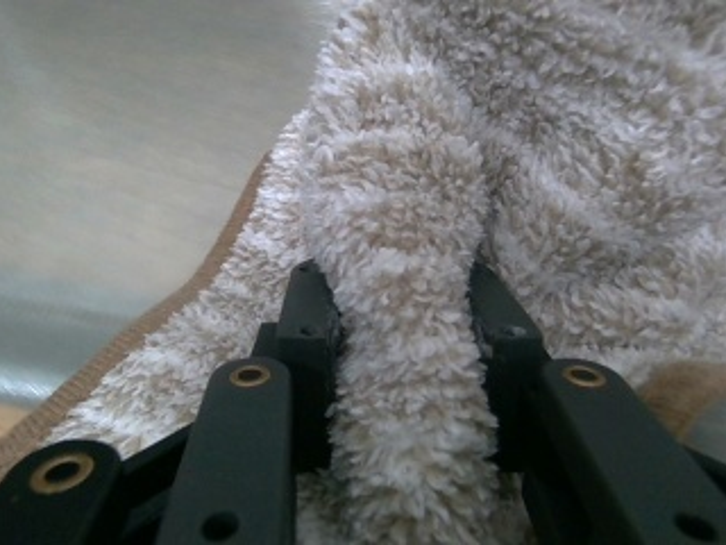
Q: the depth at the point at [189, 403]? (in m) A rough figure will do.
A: I'd estimate 0.09m.
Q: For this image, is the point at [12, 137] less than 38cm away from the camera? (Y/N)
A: Y
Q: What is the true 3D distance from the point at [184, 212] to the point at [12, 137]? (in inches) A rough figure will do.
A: Close to 3in.
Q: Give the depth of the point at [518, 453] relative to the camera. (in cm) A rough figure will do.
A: Roughly 8cm.
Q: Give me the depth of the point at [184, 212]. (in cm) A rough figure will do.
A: Depth: 14cm.
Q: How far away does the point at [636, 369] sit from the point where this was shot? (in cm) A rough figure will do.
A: Roughly 11cm from the viewpoint.
